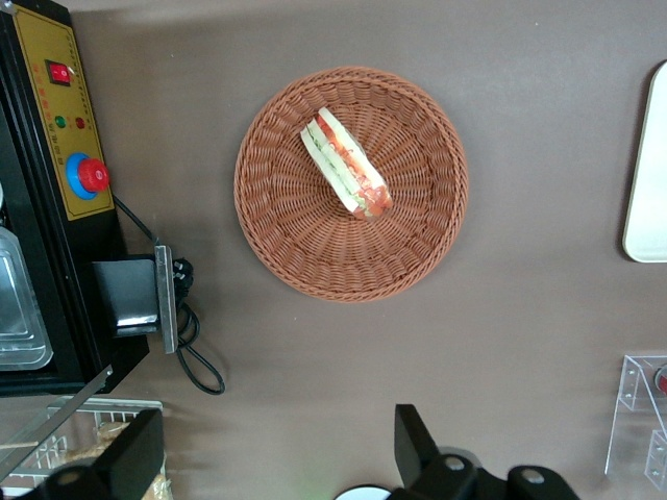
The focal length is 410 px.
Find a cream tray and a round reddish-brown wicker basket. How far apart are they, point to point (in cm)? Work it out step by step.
Cream tray: pixel (648, 208), depth: about 54.6 cm
Round reddish-brown wicker basket: pixel (281, 230), depth: about 56.3 cm
Difference in the image plane: about 50.1 cm
Depth difference = 56.3 - 54.6 = 1.7 cm
Distance = sqrt(difference in the image plane^2 + depth difference^2) = sqrt(50.1^2 + 1.7^2) = 50.1 cm
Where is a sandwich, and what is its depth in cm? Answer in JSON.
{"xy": [345, 165], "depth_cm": 45.2}
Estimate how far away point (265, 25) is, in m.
0.509
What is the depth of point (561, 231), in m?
0.562
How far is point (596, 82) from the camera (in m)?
0.509
